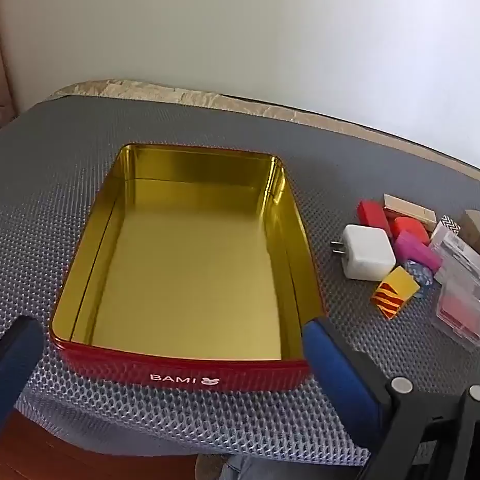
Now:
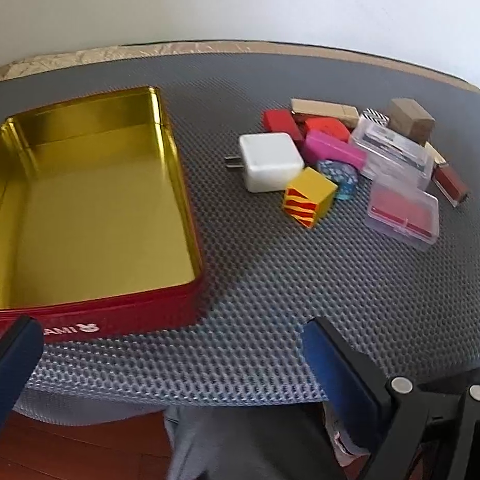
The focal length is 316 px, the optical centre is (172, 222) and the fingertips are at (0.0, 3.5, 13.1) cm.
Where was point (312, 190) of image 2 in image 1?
[402, 287]
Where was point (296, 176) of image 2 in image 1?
[389, 272]
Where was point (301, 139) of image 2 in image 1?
[392, 237]
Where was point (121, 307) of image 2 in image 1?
[240, 369]
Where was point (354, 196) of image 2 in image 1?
[426, 296]
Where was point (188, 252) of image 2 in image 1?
[281, 323]
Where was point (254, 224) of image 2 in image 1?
[347, 308]
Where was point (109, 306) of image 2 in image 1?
[230, 367]
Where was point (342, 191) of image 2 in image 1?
[419, 290]
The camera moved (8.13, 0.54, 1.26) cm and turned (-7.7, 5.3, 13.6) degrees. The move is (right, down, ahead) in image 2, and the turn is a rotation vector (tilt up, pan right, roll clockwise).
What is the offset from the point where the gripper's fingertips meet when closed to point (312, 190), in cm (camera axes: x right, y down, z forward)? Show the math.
In image 1: (402, 287)
Lens distortion: too large to triangulate
Depth ≈ 24.6 cm
Right of the camera ≈ 11.7 cm
Down from the camera ≈ -2.8 cm
From the fingertips = (right, down, depth) − fingertips = (11.7, -2.8, 24.6) − (0.0, 3.5, 13.1) = (11.7, -6.3, 11.5) cm
If I closed now, would that point be between the fingertips? no
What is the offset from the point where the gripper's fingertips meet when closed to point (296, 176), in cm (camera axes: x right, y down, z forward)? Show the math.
In image 1: (389, 272)
Lens distortion: too large to triangulate
Depth ≈ 25.5 cm
Right of the camera ≈ 10.7 cm
Down from the camera ≈ -4.0 cm
From the fingertips = (right, down, depth) − fingertips = (10.7, -4.0, 25.5) − (0.0, 3.5, 13.1) = (10.7, -7.5, 12.4) cm
If I closed now, would that point be between the fingertips? no
